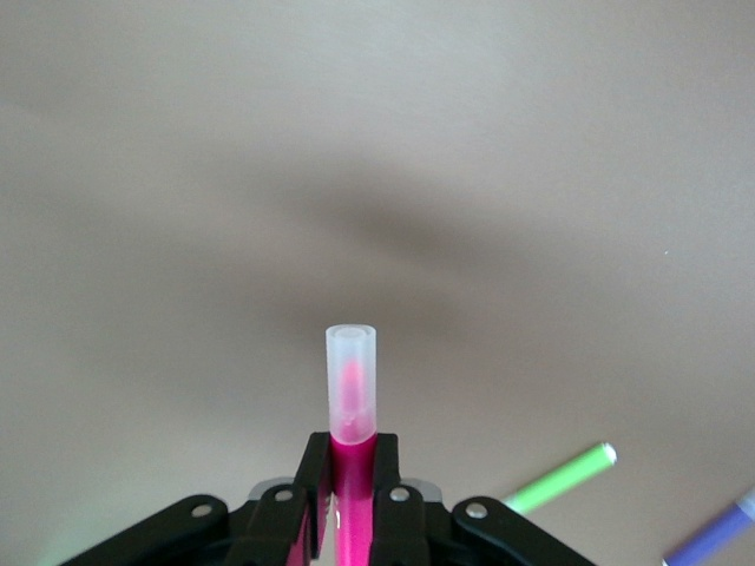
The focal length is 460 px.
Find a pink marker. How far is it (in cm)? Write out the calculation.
Position in the image: (349, 342)
Opposite edges: (332, 445), (374, 444)
Size in the image = √((374 - 332)² + (445 - 444)²) = 42 px
Actual size ≈ 1.3 cm
Distance from the camera = focal length · actual size / size in the image = 460 · 1.3 / 42 = 14.2 cm
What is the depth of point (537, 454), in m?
0.406
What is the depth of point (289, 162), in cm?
32.1
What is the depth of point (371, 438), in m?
0.145
